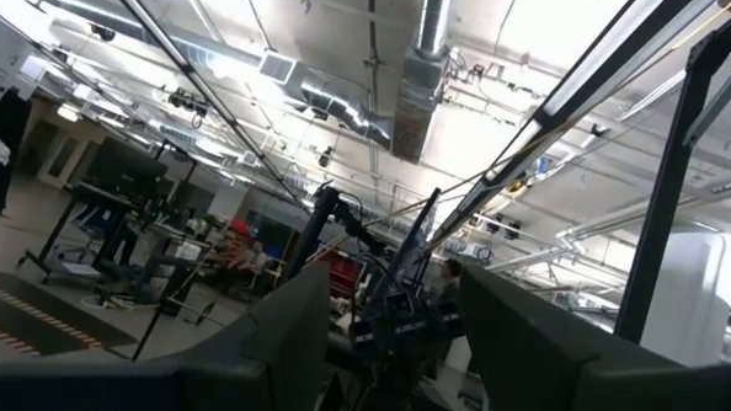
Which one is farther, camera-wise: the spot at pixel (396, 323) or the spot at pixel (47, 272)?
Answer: The spot at pixel (47, 272)
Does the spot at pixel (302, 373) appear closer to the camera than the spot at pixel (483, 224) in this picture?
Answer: Yep
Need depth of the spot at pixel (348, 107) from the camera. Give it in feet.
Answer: 12.4 feet
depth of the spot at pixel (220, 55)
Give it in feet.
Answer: 12.8 feet
